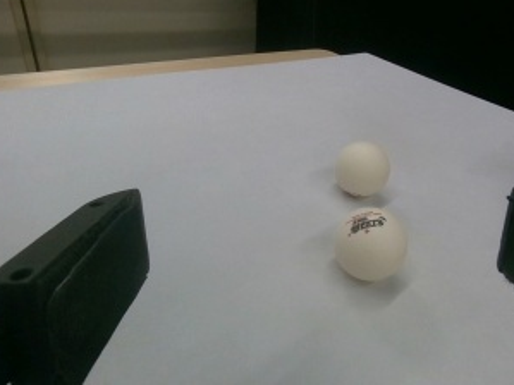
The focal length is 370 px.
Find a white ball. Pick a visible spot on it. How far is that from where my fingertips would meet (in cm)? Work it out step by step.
Where the fingertips would meet: at (317, 203), depth ≈ 11.4 cm
White ball: at (370, 234), depth ≈ 19.0 cm
Ahead = object depth − fingertip depth = 19.0 − 11.4 = 7.6 cm
Right of the fingertips ≈ 3.3 cm
Down from the fingertips ≈ 2.1 cm
Distance = √(ahead² + right² + down²) = √(7.6² + 3.3² + 2.1²) = 8.5 cm
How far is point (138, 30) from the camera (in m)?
1.474
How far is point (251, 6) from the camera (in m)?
1.752
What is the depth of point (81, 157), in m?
0.270
